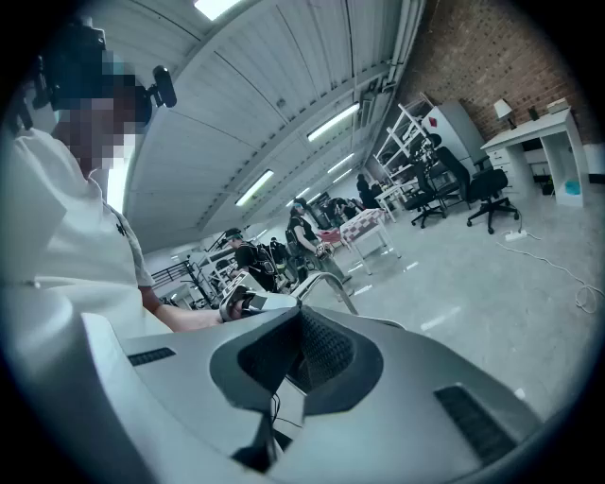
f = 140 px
The point at (266, 145) is at a depth of 2.33 metres.
The direct distance between the point at (325, 180) and the point at (215, 175) works out to 3.52 metres.
Comparing the point at (384, 288) and the point at (325, 180), the more distant object is the point at (325, 180).
The distance between the lens and the point at (215, 175) is 2.26 metres.
The nearer to the camera, of the point at (350, 181) and the point at (362, 311), is the point at (362, 311).
The point at (350, 181) and the point at (266, 145) are 3.31 metres apart.
